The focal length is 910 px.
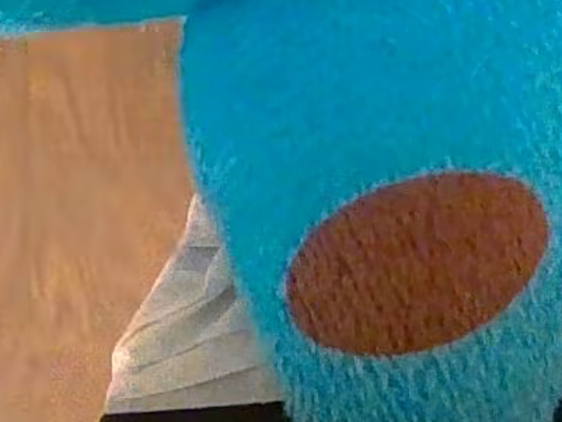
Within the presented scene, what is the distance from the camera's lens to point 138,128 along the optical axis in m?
0.617

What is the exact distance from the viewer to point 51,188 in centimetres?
62.7

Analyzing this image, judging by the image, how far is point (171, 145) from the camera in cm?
61.5

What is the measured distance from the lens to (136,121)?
61.7 centimetres

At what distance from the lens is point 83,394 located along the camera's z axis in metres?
0.631

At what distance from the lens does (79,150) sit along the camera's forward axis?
62.3cm

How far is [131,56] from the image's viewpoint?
24.20 inches

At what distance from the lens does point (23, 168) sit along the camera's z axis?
62.9 cm

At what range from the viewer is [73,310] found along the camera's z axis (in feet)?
2.066
